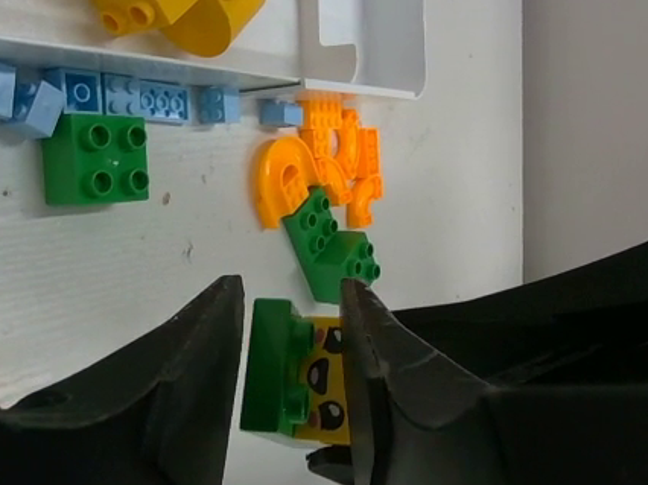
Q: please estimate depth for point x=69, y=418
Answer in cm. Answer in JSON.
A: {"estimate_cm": 6.3}
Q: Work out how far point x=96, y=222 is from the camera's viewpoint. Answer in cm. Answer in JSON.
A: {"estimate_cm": 22.9}
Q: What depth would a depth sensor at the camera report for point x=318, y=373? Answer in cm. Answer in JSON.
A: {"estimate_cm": 15.5}
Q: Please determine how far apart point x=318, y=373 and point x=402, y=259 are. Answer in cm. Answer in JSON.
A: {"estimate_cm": 30.6}
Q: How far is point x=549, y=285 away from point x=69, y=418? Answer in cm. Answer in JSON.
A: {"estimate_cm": 15.1}
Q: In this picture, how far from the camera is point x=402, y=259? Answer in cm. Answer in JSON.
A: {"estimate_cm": 45.4}
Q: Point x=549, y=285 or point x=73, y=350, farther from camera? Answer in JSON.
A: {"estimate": "point x=73, y=350"}
